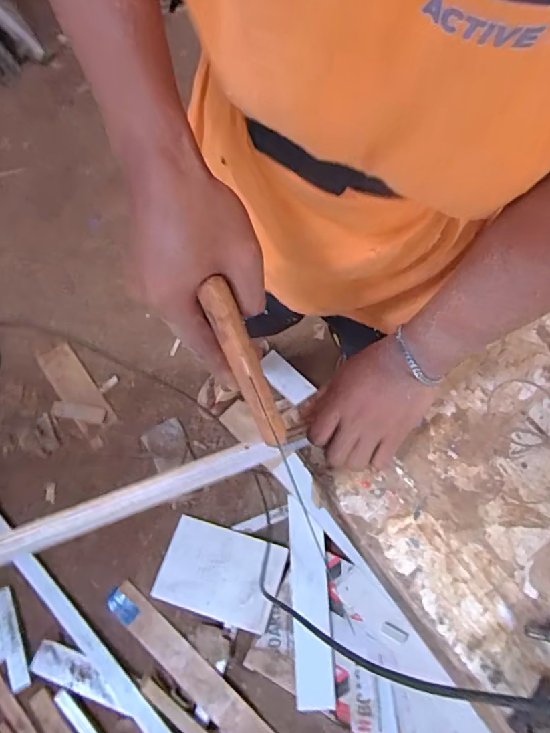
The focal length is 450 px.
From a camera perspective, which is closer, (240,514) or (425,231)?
(425,231)

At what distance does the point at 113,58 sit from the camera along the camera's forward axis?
0.276 metres

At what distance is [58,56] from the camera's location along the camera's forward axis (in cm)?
214.0

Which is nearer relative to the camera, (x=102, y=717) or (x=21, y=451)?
(x=102, y=717)

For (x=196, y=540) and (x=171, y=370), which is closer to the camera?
(x=196, y=540)

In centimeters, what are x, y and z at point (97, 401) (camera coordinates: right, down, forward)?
(-51.1, 10.6, 135.7)

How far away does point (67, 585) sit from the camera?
1.143 meters

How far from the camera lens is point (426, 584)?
0.397 metres

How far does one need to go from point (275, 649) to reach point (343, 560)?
0.253 metres

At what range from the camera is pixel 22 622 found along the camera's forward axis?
1103mm

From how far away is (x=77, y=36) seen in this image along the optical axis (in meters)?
0.283

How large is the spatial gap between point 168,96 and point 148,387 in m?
1.163

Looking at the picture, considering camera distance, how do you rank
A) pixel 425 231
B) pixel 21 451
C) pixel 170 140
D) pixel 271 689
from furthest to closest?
1. pixel 21 451
2. pixel 271 689
3. pixel 425 231
4. pixel 170 140

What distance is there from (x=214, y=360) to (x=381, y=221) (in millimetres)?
175

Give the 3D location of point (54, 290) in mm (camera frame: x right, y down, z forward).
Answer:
(-718, -244, 1567)

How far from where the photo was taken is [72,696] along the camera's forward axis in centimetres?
102.6

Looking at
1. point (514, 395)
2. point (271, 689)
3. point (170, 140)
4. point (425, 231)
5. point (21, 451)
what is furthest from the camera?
point (21, 451)

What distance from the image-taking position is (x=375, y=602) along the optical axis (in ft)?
3.344

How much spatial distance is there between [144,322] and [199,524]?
67.0cm

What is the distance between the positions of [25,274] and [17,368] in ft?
1.225

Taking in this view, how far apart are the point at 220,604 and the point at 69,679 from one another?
1.224ft

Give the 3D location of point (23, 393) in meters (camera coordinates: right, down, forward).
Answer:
(-0.739, 0.085, 1.399)

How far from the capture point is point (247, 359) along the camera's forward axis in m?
0.307
